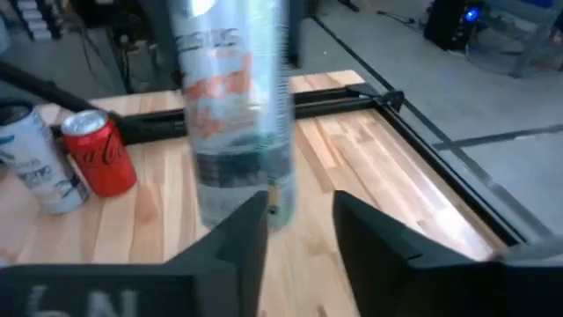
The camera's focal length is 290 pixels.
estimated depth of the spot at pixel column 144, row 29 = 0.171 m
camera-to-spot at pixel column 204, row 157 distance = 0.138 m
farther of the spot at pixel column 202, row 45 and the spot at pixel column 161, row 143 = The spot at pixel column 161, row 143
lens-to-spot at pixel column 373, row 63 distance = 2.788 m
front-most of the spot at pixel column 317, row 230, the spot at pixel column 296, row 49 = The spot at pixel column 296, row 49
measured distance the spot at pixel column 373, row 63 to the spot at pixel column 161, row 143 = 2.667 m
